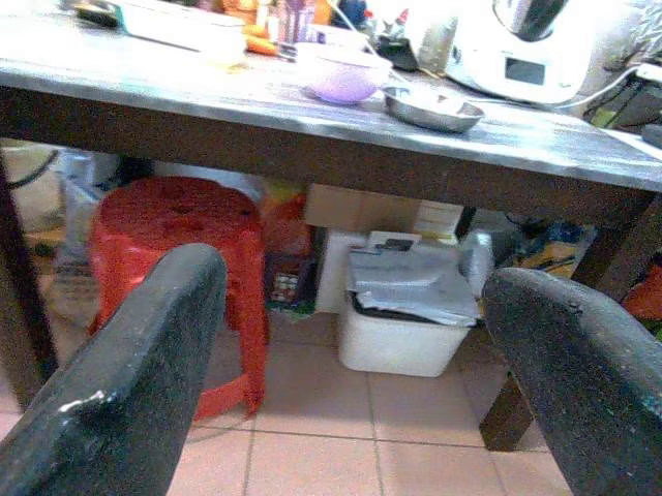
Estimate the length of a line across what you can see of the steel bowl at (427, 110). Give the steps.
True size: about 13.0 cm
Endpoints: (386, 102), (478, 120)
Size in the image = sqrt((478 - 386)^2 + (120 - 102)^2) = 94 px
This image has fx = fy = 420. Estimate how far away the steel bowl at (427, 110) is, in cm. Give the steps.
Depth = focal length * true size / size in the image = 420 * 13.0 / 94 = 58.1 cm
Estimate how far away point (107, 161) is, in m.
1.031
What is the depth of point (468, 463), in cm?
97.2
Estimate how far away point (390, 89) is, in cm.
63.3
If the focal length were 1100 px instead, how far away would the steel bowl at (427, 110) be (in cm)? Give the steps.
Depth = focal length * true size / size in the image = 1100 * 13.0 / 94 = 152.1 cm
